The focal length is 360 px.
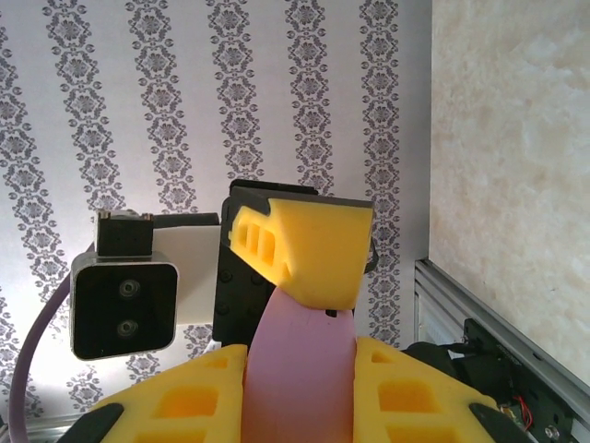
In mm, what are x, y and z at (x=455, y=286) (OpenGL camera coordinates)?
(282, -107, -633)

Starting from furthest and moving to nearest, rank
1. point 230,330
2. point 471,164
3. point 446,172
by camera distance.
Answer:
point 446,172 → point 471,164 → point 230,330

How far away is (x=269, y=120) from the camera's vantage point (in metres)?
0.682

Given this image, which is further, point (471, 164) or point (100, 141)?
point (100, 141)

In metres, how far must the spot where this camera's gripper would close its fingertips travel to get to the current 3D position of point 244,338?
0.088

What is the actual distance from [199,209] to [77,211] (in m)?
0.231

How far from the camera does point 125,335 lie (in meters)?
0.155

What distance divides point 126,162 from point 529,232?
25.75 inches

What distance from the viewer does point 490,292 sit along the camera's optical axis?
1.653 feet

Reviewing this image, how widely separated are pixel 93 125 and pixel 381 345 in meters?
0.718

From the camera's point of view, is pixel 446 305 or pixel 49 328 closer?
pixel 446 305

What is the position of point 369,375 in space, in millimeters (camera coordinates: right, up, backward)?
(15, -30, -73)

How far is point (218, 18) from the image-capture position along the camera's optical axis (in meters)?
0.631

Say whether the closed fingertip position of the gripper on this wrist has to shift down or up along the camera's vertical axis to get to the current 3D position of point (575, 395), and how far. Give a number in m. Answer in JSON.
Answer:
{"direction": "down", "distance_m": 0.141}

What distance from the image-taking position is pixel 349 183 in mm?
724

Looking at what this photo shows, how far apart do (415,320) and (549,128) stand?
0.524 m

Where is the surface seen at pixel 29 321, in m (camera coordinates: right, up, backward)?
(-0.551, -0.199, -0.742)

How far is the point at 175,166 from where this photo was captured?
68.7 centimetres

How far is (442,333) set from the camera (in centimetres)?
67.8

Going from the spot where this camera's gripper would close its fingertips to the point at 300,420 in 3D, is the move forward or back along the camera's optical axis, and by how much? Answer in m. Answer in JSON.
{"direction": "back", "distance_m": 0.021}

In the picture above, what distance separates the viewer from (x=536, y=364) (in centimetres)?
42.6

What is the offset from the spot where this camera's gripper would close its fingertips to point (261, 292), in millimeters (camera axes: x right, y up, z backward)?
(-17, 3, -81)

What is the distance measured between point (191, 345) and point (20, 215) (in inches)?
16.66

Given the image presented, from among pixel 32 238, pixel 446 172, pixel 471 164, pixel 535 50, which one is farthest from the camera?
pixel 32 238

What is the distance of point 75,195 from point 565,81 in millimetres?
761

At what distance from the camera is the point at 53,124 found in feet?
2.122
